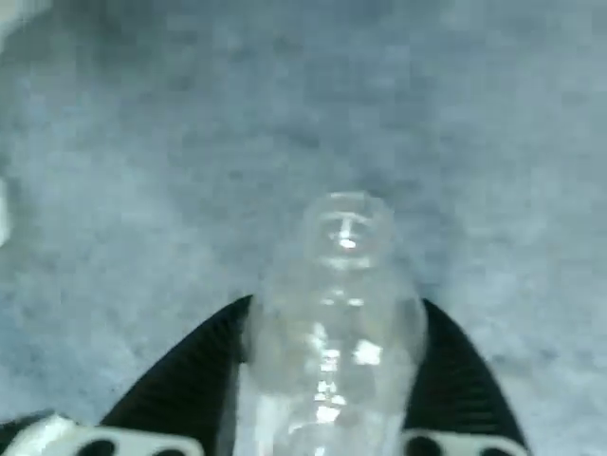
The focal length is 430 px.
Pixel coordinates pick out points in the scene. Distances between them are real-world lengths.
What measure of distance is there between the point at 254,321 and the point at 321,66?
65 millimetres

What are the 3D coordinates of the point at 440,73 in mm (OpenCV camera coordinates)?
(23, -29, 80)

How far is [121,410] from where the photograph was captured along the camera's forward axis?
0.08m

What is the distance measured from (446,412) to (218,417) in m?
0.04

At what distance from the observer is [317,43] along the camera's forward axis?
0.266ft

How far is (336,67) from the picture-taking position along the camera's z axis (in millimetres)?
83

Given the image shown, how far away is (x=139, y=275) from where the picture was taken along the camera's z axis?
13.3 centimetres

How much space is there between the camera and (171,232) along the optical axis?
0.12 meters

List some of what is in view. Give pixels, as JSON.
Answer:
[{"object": "topless bottle", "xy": [346, 238]}]

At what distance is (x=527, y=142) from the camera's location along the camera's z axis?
0.08m

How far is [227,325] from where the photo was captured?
108mm

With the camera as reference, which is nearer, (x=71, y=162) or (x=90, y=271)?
(x=71, y=162)

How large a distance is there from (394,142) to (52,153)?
0.286 ft

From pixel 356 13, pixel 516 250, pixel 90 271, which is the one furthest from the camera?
pixel 90 271

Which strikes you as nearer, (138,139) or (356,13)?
(356,13)

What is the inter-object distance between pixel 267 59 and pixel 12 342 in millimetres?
165

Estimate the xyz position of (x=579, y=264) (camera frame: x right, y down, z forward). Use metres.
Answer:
(0.060, 0.008, 0.097)

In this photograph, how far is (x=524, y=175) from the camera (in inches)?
3.44
